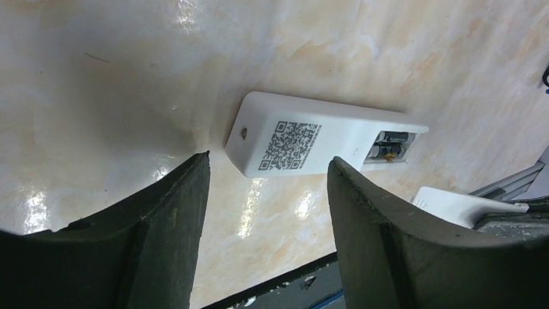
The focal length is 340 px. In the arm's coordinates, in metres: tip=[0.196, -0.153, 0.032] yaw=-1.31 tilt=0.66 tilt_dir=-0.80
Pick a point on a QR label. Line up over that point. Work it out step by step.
QR label: pixel (295, 134)
Spot straight below the gripper: (263, 163)
Error right in the picture ≈ 0.017 m
Error up in the picture ≈ 0.009 m
Picture right, in the arm's axes = (cos(yaw), sin(yaw)) = (cos(-1.31), sin(-1.31)) = (0.258, -0.966)
Picture up, in the arm's axes = (-sin(yaw), cos(yaw)) = (0.966, 0.258)
Move = error right × picture right + error up × picture up = 0.017 × (0.258, -0.966) + 0.009 × (0.966, 0.258) = (0.013, -0.014) m
New position = tip + move = (0.196, -0.153) + (0.013, -0.014) = (0.209, -0.167) m
Distance to move = √(0.013² + (-0.014)²) = 0.019 m
Lined up already (within 0.02 m)? 0.019 < 0.02, so yes
